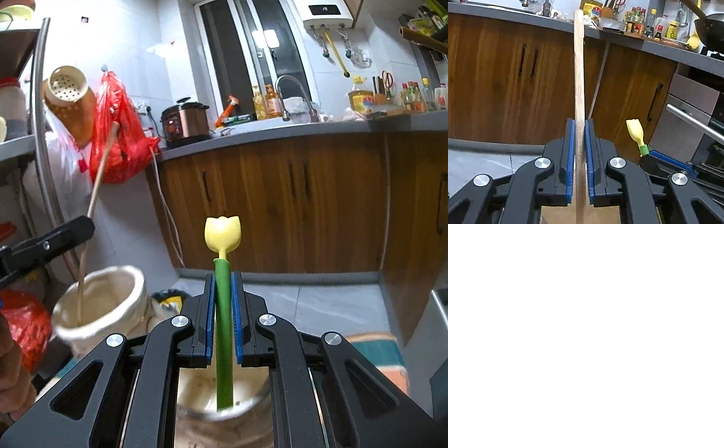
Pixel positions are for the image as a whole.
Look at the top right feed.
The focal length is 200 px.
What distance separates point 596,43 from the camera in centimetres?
98.8

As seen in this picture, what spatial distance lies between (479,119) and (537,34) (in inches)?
21.01

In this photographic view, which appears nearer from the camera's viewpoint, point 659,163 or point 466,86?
point 659,163

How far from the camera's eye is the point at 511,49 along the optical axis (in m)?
0.83

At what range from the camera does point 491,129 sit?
0.97m

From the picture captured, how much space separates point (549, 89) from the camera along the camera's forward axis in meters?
1.00

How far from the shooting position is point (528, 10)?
1.15 metres

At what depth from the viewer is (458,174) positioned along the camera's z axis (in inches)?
31.91

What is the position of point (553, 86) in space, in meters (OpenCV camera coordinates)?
(-0.170, -0.131, 1.005)

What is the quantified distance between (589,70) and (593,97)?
0.538 ft

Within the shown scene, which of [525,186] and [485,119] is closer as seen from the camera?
[525,186]

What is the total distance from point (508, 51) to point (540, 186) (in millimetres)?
888

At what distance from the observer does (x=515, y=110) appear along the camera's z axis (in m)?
0.98

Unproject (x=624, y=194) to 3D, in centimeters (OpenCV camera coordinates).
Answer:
(1.4, 3.1, 6.7)

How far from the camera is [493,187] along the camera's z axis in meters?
0.07

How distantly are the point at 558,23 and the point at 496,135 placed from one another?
68.2 centimetres

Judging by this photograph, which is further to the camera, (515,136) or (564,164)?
(515,136)
